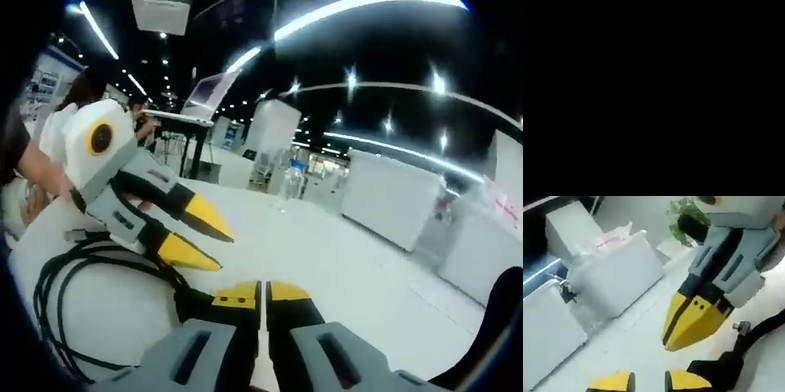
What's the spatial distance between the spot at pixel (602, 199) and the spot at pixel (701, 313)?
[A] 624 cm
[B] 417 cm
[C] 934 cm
[B] 417 cm
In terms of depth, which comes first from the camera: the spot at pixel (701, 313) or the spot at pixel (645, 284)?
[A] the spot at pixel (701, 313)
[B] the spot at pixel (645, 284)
[A] the spot at pixel (701, 313)
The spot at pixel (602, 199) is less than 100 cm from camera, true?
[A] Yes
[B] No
[B] No
